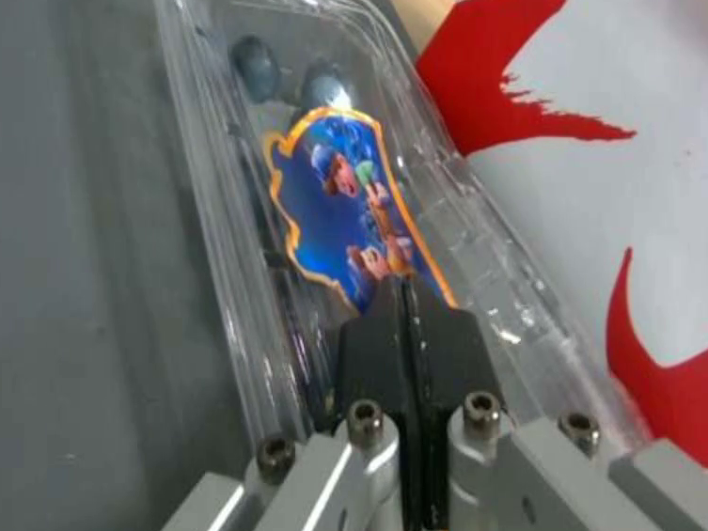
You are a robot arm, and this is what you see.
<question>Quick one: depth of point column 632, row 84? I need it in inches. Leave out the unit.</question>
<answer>10</answer>
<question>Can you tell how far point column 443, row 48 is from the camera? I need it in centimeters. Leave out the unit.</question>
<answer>33</answer>
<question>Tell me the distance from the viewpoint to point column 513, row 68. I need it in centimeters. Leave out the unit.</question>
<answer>29</answer>
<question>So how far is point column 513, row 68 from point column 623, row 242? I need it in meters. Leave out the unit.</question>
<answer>0.11</answer>
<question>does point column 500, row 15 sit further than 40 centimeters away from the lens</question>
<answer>No.</answer>
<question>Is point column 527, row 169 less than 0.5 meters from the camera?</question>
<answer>Yes.</answer>
